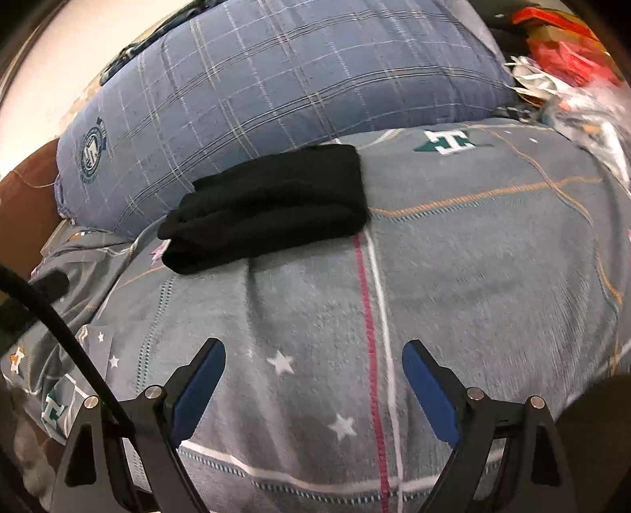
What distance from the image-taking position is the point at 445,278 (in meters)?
0.155

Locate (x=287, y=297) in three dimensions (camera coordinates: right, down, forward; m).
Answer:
(-0.022, 0.032, 0.189)

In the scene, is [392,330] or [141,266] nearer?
[392,330]

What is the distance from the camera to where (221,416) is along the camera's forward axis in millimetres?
142

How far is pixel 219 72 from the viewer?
0.360 m

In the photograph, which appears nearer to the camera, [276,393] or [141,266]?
[276,393]

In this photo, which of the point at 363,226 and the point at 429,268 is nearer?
the point at 429,268

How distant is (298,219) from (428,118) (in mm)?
406

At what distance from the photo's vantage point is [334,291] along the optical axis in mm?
180

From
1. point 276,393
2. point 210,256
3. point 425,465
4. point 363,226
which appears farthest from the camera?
point 210,256

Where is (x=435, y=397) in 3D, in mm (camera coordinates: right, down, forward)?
(45, 51, 72)

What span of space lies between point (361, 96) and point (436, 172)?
0.860 ft

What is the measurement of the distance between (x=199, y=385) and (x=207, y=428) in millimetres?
103

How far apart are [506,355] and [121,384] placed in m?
0.355

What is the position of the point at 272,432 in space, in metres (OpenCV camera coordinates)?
(-0.028, 0.114, 0.129)

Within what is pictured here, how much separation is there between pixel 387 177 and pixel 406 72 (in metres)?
0.308

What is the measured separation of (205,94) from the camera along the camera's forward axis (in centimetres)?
37.7

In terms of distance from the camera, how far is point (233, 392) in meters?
0.152

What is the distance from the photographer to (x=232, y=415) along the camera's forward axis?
0.141m

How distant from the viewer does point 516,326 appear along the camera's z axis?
11.6 centimetres

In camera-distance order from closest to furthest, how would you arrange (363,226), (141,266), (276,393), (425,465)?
(425,465) < (276,393) < (363,226) < (141,266)

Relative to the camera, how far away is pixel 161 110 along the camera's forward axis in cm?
38.1

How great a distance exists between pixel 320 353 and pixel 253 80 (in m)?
0.472
